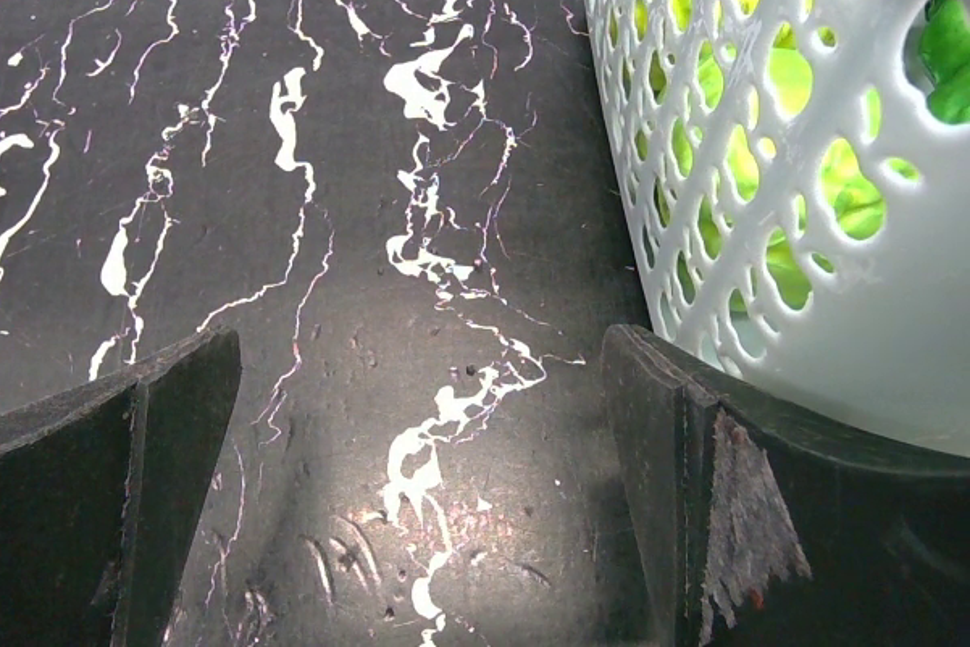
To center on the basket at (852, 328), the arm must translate right.
